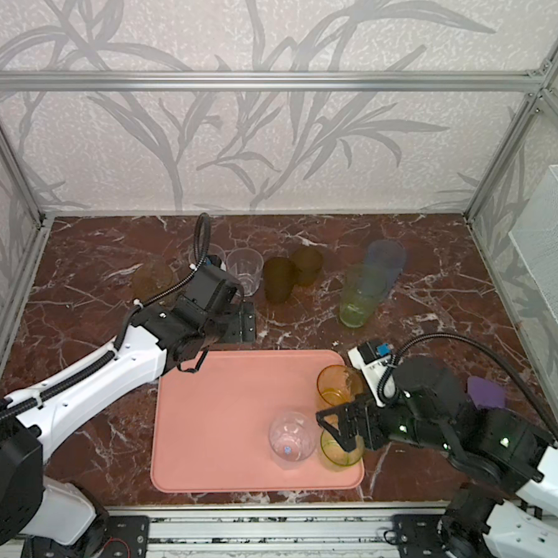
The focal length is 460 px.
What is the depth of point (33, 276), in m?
1.127
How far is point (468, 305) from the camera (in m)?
1.062
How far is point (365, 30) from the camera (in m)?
0.913
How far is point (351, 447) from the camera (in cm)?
65.3
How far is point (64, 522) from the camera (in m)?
0.592
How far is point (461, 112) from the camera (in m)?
1.059
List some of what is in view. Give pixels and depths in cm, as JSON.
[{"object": "pink plastic tray", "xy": [210, 433], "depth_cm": 85.6}, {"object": "blue frosted plastic cup", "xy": [384, 261], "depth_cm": 100.7}]
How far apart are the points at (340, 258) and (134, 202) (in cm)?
57.8
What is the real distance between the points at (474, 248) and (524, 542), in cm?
73.6
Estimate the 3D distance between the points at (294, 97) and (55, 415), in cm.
82.9
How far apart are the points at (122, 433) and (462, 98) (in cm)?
101.4
